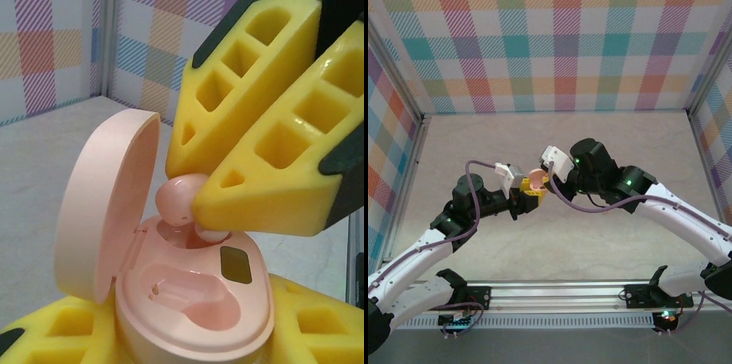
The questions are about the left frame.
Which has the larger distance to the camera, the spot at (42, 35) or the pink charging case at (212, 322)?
The spot at (42, 35) is the more distant one.
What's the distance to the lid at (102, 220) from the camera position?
I'd say 0.06 meters.
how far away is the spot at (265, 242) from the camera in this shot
It's roughly 0.51 meters from the lens.
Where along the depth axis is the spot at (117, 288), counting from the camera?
It's about 0.07 meters away.
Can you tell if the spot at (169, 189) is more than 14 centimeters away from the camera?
No
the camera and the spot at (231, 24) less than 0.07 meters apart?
No
